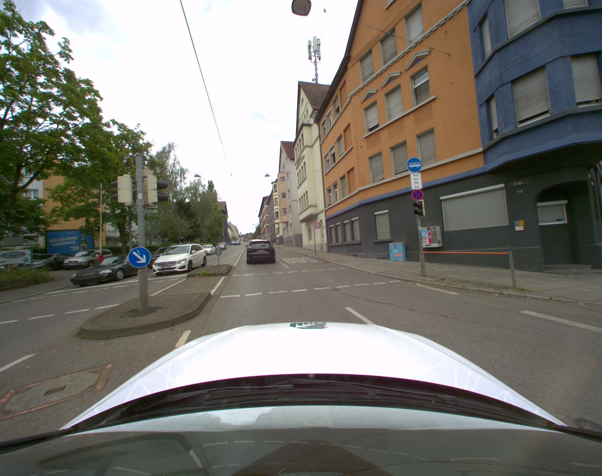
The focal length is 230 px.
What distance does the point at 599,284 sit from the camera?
641 cm

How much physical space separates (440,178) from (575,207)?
186 inches

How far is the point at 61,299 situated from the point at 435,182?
1630 centimetres

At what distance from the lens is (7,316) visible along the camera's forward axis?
6.10m

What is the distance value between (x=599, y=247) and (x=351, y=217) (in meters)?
11.5

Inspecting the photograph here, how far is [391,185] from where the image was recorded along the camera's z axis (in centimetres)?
1338

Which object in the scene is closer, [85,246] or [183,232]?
[85,246]

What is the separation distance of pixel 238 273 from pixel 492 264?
11.3m

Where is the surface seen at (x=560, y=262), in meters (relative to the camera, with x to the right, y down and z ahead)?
(9.96, 1.00, 8.78)

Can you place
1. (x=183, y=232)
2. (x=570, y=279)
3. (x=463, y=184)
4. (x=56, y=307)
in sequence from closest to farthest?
(x=56, y=307)
(x=570, y=279)
(x=463, y=184)
(x=183, y=232)

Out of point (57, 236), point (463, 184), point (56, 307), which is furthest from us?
point (57, 236)

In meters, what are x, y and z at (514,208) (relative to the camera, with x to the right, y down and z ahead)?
(8.33, -1.12, 8.97)

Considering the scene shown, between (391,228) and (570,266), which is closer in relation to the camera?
(570,266)

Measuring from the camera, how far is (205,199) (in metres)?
54.9

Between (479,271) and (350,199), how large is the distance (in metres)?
9.83

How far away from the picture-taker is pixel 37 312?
614 centimetres

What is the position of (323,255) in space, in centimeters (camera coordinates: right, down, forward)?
(158, 157, 1948)

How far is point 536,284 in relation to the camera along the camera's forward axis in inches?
265

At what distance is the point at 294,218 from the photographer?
37145 millimetres

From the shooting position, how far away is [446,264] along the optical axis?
1091 cm

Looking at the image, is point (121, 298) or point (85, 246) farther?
point (85, 246)

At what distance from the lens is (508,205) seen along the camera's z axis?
911cm

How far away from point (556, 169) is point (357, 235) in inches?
406
